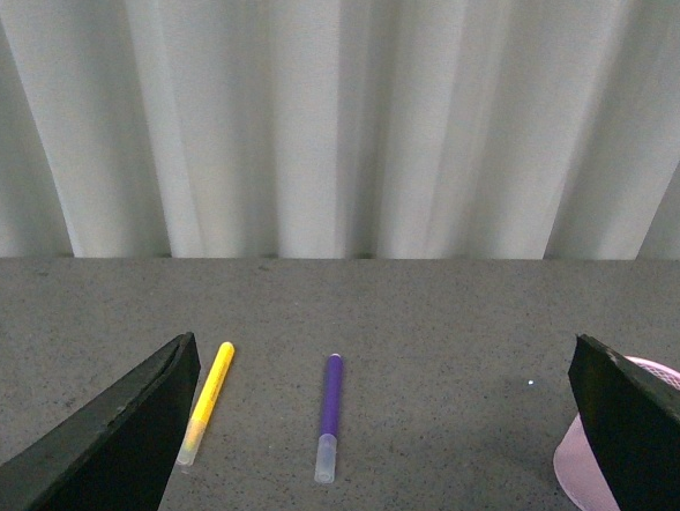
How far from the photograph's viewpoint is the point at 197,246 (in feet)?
2.05

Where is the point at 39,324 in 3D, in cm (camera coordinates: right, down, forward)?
(-33.2, 7.6, 50.3)

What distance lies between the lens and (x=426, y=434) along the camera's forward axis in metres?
0.40

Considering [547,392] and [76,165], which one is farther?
[76,165]

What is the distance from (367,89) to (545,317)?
0.35m

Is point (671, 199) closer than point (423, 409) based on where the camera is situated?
No

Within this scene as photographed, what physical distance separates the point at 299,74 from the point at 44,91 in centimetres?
27.8

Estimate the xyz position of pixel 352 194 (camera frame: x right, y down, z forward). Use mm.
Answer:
(17, -81, 615)

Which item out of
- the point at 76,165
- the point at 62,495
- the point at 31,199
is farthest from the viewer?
the point at 31,199

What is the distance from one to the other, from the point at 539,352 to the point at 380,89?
35.4 cm

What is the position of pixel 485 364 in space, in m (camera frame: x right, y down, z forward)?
(0.151, 0.113, 0.478)

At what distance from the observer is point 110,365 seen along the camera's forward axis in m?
0.46

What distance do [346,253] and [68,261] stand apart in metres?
0.38

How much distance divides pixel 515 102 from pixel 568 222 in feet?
0.70

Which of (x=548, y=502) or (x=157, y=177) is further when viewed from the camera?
(x=157, y=177)

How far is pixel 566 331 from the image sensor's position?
20.92 inches

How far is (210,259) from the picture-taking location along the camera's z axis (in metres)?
0.63

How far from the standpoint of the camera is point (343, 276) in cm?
60.9

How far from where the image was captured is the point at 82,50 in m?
0.49

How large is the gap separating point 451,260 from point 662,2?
1.240 feet

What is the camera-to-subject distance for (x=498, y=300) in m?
0.58

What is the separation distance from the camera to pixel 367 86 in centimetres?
55.3

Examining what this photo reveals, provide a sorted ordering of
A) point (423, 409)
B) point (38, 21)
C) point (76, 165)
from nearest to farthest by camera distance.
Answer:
point (423, 409)
point (38, 21)
point (76, 165)
